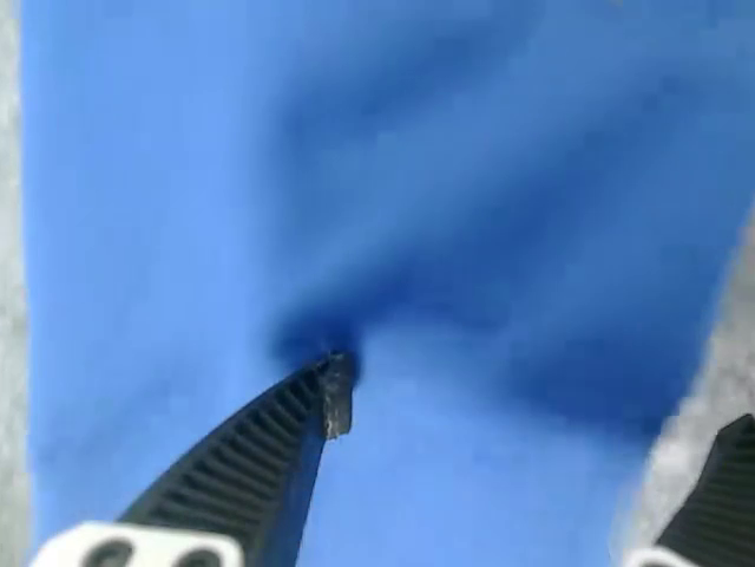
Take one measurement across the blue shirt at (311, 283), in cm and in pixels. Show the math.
True span ≈ 18.0 cm
Opposite edges: (30, 283), (721, 283)
Span in the image = 721 - 30 = 691 px
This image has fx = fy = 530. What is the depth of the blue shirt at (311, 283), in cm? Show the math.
Distance from the camera = focal length · true span / span in the image = 530 · 18.0 / 691 = 13.8 cm
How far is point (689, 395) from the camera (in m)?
0.138
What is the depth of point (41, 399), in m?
0.161
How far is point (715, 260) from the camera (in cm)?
12.6
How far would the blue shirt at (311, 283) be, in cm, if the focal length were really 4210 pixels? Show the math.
Distance from the camera = focal length · true span / span in the image = 4210 · 18.0 / 691 = 109.7 cm
